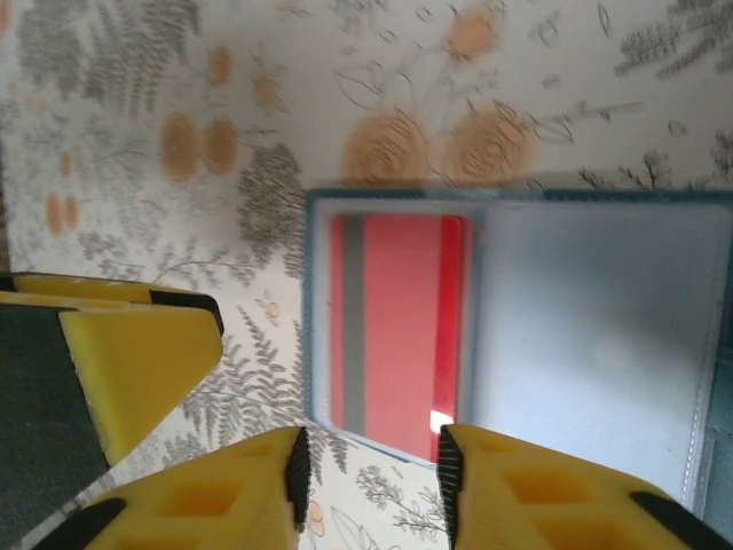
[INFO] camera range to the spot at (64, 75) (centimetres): 34.6
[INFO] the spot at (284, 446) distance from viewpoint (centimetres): 7.9
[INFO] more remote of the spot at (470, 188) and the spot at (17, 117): spot at (17, 117)
